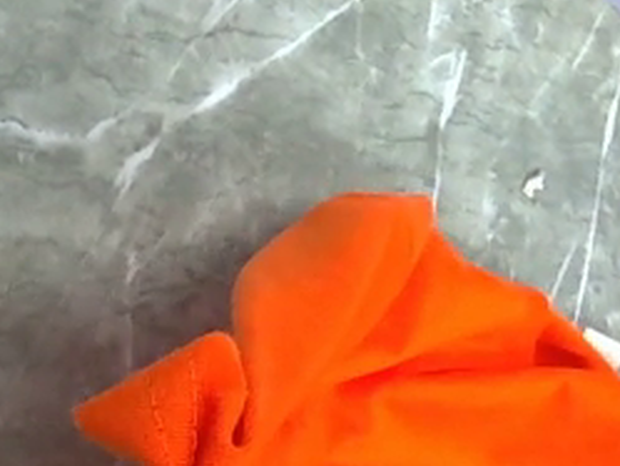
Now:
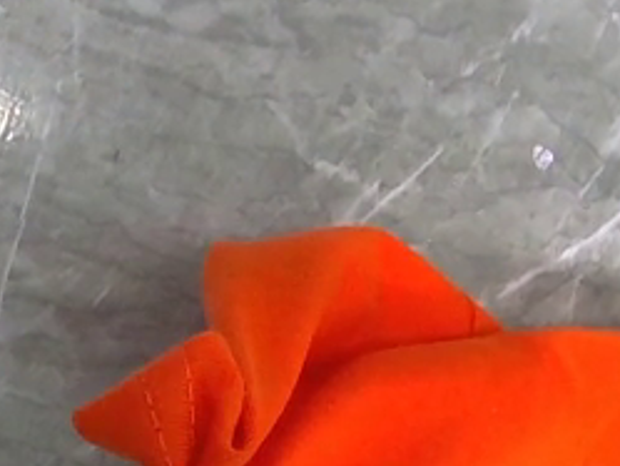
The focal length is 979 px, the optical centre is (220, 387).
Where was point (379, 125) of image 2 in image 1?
out of view
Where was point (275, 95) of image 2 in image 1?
out of view
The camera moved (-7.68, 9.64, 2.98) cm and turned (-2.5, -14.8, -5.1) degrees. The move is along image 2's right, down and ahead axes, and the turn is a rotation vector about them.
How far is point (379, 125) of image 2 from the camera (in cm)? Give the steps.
Same point in image 1: out of view, so can't triangulate
Estimated depth ~ 27.1 cm
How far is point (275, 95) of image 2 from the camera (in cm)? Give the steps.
Same point in image 1: out of view, so can't triangulate
Estimated depth ~ 26.1 cm
